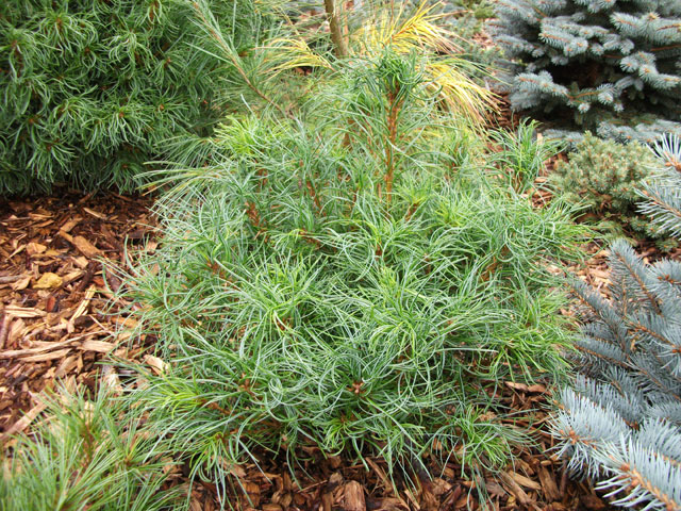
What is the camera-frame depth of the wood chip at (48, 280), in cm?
253.4
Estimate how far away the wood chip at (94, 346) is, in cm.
223.0
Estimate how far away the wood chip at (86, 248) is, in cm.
275.0
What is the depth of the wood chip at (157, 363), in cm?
213.1
